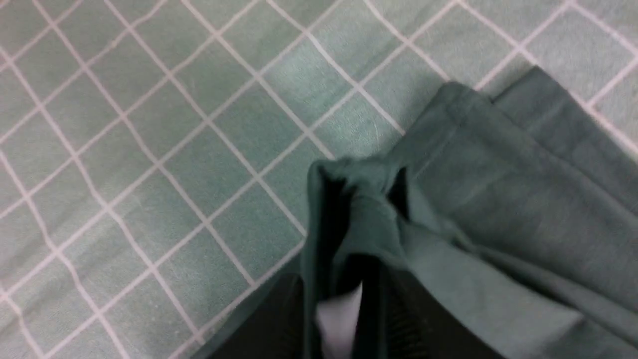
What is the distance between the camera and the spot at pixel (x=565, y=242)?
around 0.206m
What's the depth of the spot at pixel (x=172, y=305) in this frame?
around 0.239m
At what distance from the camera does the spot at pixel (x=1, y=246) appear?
around 0.263m
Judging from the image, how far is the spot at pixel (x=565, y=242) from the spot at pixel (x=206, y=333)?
around 0.180m
